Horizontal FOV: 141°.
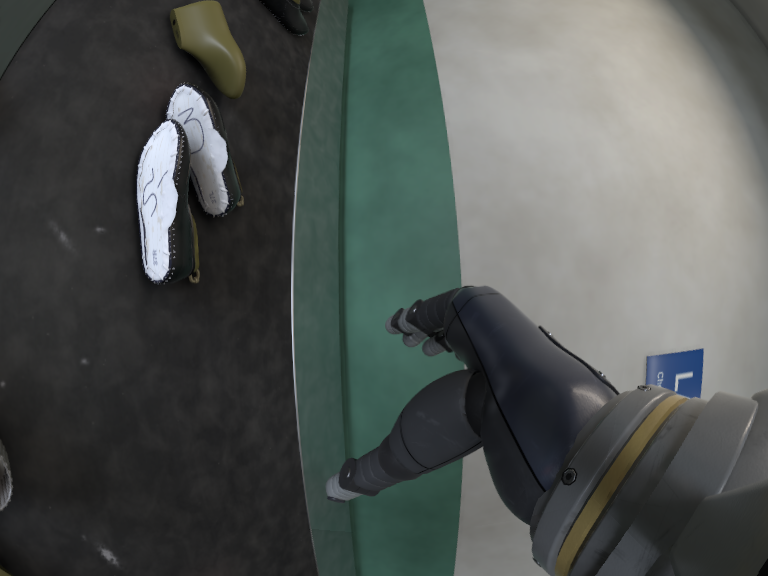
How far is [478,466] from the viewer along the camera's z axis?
0.728m

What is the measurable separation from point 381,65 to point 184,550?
57.20 inches

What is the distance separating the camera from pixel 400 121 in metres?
0.907

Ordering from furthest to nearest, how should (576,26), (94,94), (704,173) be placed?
(576,26)
(704,173)
(94,94)

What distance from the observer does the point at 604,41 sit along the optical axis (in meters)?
0.641

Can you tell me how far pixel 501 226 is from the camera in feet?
2.519

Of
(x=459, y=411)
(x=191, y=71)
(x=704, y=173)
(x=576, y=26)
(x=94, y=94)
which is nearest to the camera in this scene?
(x=459, y=411)

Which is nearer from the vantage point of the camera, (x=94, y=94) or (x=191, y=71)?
(x=94, y=94)

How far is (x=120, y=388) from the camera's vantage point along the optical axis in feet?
0.952

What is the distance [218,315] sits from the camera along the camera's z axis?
1.543 feet

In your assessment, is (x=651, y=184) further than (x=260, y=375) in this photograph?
Yes

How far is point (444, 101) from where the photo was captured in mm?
857

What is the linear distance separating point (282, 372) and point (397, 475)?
0.555m

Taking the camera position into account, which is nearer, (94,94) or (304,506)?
(94,94)

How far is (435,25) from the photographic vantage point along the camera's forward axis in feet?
2.930

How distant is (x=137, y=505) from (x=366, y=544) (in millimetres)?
858

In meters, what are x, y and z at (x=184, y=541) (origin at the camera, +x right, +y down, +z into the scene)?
(-0.319, 0.406, 0.306)

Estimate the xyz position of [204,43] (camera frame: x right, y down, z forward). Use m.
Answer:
(-0.307, -0.418, 0.352)

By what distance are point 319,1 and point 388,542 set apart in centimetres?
189.2

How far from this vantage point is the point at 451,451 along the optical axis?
0.092m

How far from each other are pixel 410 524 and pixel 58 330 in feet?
3.280

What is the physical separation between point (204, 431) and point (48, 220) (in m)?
0.386

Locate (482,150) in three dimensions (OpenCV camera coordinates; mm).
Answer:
(281, -393, 801)
